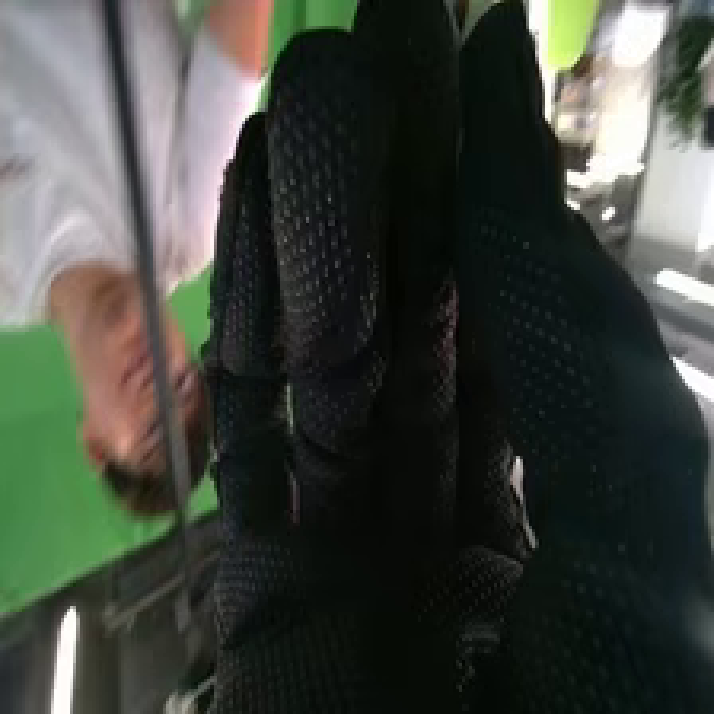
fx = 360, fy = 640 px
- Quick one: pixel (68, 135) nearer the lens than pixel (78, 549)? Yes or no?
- yes
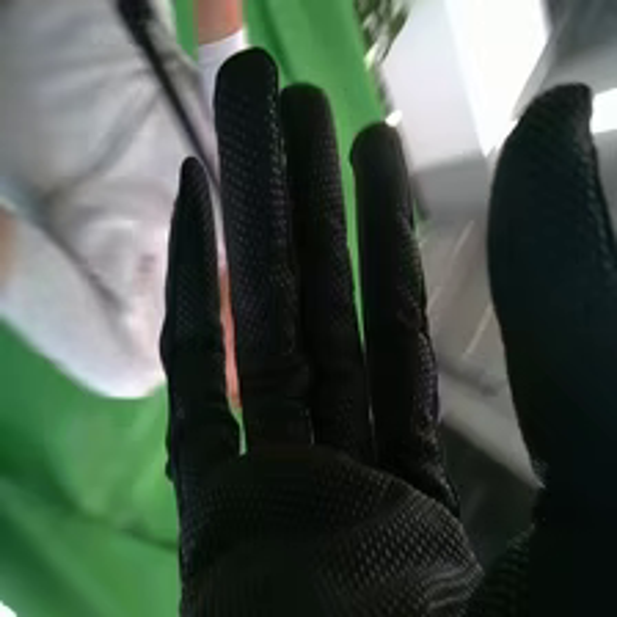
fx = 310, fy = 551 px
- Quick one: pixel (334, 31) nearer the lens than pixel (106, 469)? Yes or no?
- no
